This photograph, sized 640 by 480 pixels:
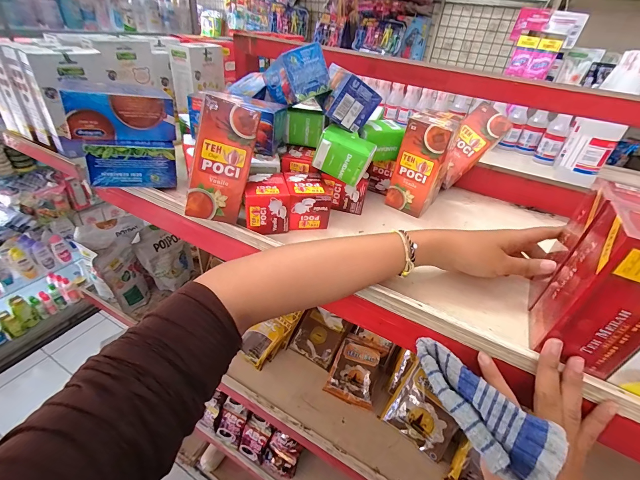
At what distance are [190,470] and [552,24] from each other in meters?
2.29

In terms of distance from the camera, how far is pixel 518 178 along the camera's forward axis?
0.55 meters

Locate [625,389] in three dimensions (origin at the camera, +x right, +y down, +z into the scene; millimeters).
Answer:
(258, 126, 261)

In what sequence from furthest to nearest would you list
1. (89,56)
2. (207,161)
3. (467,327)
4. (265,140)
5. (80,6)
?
(80,6) > (89,56) > (265,140) > (207,161) > (467,327)

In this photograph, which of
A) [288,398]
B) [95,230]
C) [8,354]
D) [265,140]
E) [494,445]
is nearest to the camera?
[494,445]

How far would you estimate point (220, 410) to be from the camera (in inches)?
34.78

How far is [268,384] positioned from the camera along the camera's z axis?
66.2cm

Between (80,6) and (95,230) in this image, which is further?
(80,6)

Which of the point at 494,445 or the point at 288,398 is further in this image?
the point at 288,398

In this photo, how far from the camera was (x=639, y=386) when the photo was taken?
0.26m

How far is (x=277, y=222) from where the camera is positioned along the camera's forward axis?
1.317ft

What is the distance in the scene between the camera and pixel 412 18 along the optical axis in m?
1.67

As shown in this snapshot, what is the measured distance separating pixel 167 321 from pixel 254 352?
1.586ft

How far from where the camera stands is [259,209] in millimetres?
384

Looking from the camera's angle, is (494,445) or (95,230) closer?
(494,445)

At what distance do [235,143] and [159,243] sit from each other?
0.54 m

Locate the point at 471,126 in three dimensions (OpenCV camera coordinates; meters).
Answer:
(0.257, -0.193, 0.522)

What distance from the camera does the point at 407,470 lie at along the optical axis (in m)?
0.55

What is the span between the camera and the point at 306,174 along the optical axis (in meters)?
0.45

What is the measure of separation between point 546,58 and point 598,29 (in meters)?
0.49

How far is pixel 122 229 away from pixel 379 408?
2.501ft

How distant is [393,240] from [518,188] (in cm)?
38.5

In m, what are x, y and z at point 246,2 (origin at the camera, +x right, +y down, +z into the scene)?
(-0.488, -1.575, 2.046)
